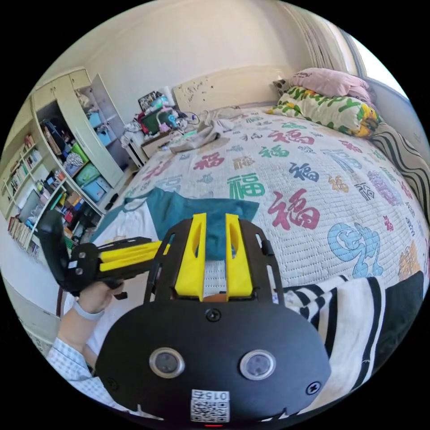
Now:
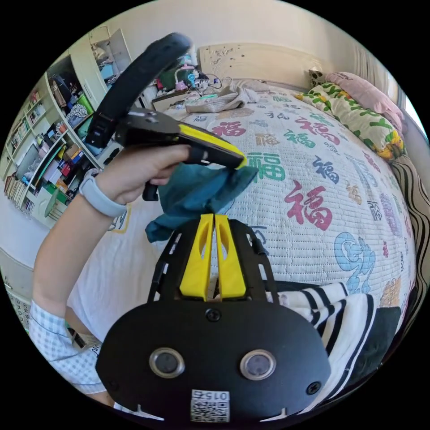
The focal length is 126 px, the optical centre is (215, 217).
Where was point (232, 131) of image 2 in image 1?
[213, 162]
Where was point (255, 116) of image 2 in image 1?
[231, 143]
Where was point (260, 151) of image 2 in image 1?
[238, 174]
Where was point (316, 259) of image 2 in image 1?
[311, 259]
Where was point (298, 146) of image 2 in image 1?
[273, 159]
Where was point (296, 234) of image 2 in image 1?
[284, 240]
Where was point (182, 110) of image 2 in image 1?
[168, 151]
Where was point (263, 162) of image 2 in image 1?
[242, 183]
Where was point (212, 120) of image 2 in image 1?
[194, 156]
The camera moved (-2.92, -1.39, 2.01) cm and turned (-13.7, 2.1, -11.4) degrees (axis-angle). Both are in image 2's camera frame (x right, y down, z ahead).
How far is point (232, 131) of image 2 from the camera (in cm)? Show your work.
Same point in image 1: (213, 162)
Lens distortion: too large to triangulate
Depth ≈ 34.3 cm
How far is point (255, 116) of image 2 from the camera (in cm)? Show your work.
Same point in image 1: (231, 143)
Lens distortion: too large to triangulate
Depth ≈ 38.4 cm
